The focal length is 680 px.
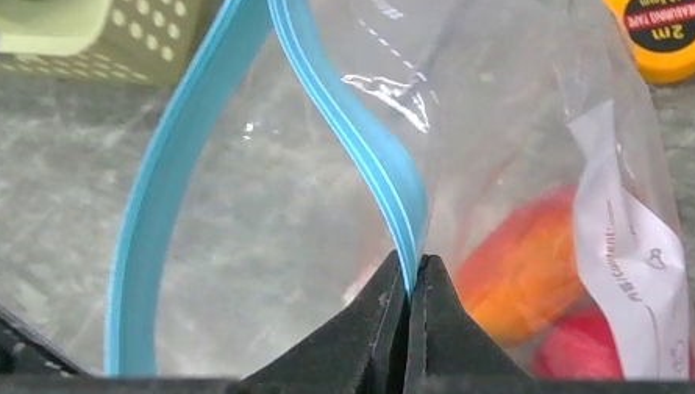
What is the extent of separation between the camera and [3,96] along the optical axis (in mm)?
494

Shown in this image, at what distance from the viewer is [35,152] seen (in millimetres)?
473

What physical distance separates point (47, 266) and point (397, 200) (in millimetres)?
376

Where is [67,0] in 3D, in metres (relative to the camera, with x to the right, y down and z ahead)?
(-0.188, -0.134, 0.487)

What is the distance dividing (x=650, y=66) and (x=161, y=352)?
310mm

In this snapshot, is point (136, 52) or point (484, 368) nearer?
point (484, 368)

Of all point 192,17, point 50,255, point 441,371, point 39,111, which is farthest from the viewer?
point 39,111

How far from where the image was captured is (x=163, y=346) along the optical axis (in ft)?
1.333

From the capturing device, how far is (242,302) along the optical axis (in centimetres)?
39.5

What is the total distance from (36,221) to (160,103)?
0.109 meters

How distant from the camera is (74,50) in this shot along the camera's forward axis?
368 mm

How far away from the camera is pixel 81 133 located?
18.22 inches

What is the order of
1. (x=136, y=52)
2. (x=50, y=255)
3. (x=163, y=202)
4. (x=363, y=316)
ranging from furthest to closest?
(x=50, y=255) → (x=136, y=52) → (x=163, y=202) → (x=363, y=316)

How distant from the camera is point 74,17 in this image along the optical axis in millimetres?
482

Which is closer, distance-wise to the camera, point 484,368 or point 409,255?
point 484,368

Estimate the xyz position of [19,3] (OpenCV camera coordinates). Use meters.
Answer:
(-0.226, -0.135, 0.501)

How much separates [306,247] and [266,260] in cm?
2.5

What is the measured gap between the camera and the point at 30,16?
1.623 feet

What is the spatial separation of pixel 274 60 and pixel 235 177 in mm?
76

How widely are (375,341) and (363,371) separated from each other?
1.3cm

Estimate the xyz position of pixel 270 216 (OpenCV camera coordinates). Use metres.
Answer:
(-0.042, 0.011, 0.400)

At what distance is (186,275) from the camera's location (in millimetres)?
411

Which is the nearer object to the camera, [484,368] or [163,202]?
[484,368]
